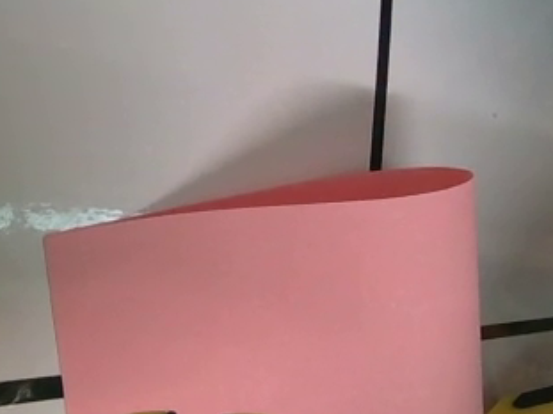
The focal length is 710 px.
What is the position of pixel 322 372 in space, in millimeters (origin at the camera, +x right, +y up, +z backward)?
(8, -31, -136)

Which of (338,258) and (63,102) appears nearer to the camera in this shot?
(63,102)

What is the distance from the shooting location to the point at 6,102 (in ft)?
0.344

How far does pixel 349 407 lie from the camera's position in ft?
0.455

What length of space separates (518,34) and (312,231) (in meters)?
0.102

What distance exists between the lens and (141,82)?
0.396ft

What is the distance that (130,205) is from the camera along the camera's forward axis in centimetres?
12.1

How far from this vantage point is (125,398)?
0.402ft

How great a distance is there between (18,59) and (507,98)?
0.443 feet

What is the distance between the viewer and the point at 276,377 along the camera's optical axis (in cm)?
13.4

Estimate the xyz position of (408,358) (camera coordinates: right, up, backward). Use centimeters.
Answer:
(2.5, -2.9, -14.1)

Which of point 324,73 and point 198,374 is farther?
point 324,73

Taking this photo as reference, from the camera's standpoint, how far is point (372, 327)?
0.137 meters

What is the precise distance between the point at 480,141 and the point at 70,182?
0.115 metres

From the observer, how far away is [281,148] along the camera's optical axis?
14.3 centimetres

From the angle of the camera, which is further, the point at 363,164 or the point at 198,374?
the point at 363,164

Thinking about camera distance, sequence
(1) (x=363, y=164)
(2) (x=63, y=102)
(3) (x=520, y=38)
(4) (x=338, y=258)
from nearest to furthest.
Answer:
(2) (x=63, y=102) → (4) (x=338, y=258) → (1) (x=363, y=164) → (3) (x=520, y=38)

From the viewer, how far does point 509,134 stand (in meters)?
0.197

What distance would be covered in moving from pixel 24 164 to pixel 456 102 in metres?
0.113

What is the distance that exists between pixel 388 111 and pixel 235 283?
0.060 meters

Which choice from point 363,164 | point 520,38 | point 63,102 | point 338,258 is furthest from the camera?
point 520,38

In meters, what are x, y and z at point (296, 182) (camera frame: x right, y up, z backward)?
(0.004, 0.005, -0.146)
